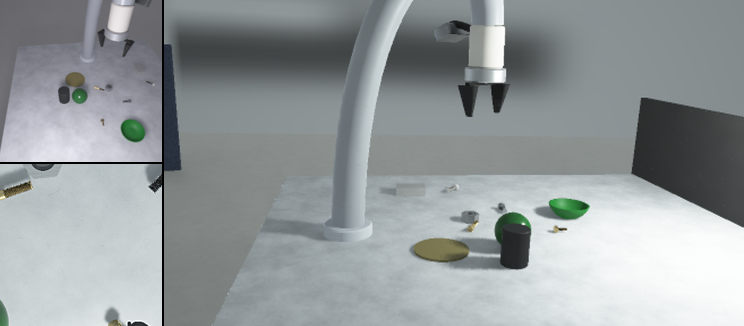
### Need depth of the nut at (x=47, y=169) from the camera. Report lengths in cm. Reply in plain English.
The nut at (x=47, y=169) appears at a camera distance of 34.8 centimetres.

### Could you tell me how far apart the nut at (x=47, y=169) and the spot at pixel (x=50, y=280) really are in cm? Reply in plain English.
Measured point to point, the nut at (x=47, y=169) and the spot at pixel (x=50, y=280) are 10.6 centimetres apart.

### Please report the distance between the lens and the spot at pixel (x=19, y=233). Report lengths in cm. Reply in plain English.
Looking through the camera, the spot at pixel (x=19, y=233) is about 38.1 centimetres away.

